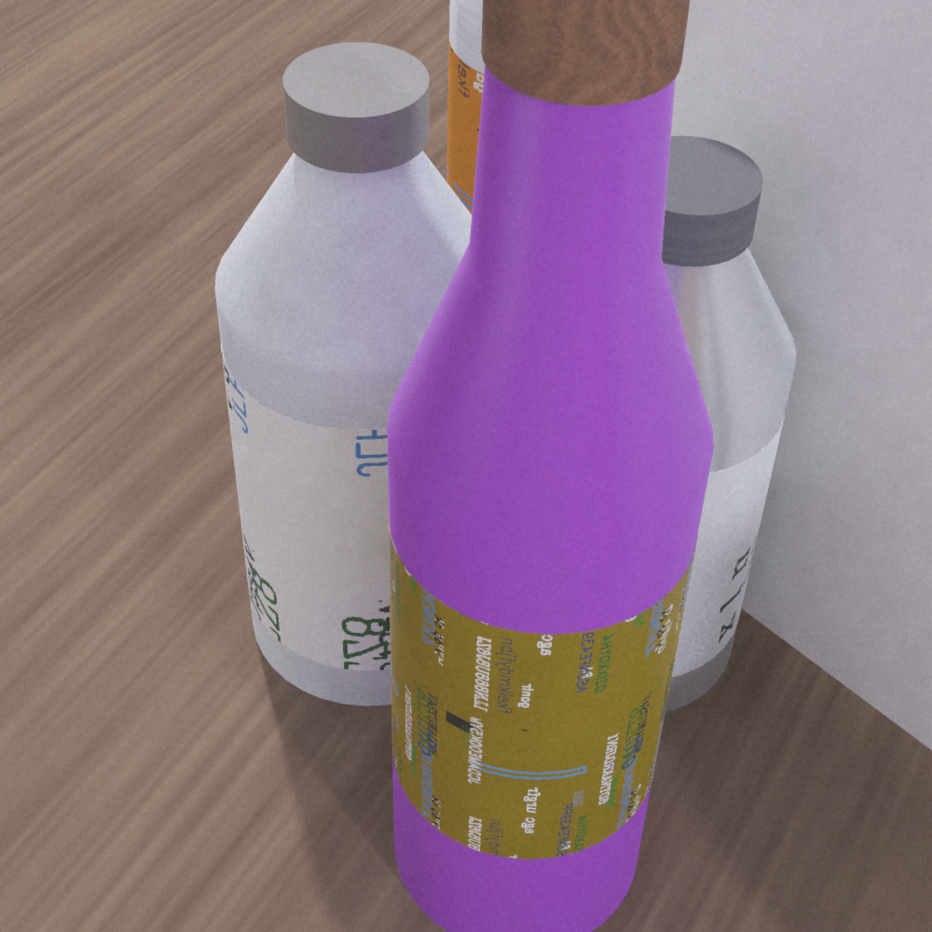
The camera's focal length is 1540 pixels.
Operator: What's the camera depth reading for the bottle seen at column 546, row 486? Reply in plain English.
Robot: Roughly 25.6 cm.
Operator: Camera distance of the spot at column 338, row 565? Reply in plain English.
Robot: 36.9 cm.
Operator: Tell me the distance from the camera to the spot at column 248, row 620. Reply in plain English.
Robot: Estimated at 42.7 cm.
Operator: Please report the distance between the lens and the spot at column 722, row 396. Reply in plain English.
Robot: 33.4 cm or so.
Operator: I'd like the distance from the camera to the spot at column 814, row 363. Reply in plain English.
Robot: That's 36.7 cm.
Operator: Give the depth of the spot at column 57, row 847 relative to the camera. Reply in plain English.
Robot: I'd say 37.4 cm.
